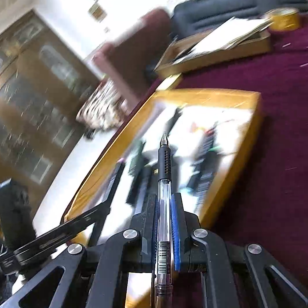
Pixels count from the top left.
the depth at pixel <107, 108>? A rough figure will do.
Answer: 179cm
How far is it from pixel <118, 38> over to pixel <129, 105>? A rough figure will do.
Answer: 61cm
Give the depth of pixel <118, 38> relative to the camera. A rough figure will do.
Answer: 116cm
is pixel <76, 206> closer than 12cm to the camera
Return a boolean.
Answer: false
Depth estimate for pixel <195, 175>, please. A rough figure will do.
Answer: 22cm
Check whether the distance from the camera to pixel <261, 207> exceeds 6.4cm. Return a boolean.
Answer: true
